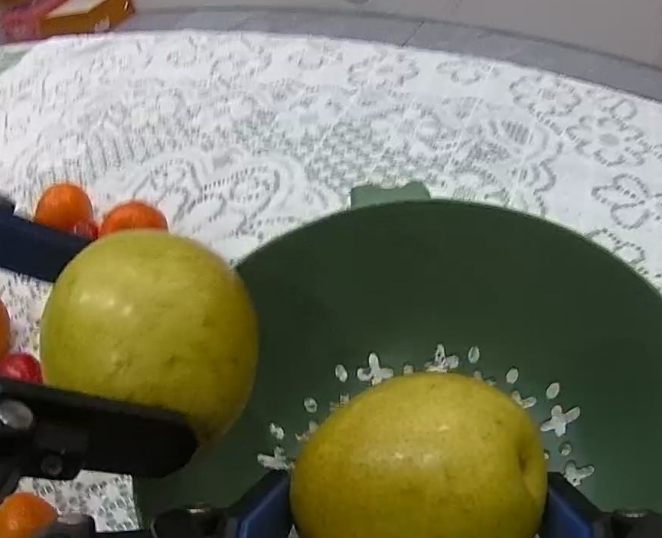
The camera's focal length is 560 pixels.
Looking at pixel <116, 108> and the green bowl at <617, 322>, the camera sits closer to the green bowl at <617, 322>.
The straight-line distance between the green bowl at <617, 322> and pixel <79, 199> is 32.0 cm.
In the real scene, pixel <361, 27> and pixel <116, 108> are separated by 118.0 cm, point to point.
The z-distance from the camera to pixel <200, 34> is 59.1 cm.
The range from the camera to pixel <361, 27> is 152.0 cm.
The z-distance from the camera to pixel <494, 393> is 12.1 cm.
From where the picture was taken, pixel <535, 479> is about 11.0 cm away.
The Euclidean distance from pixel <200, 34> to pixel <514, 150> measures 38.6 cm.
